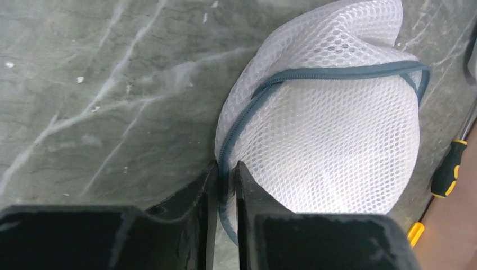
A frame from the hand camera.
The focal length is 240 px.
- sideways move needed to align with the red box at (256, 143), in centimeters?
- The camera can't see the red box from here.
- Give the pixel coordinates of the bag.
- (337, 135)
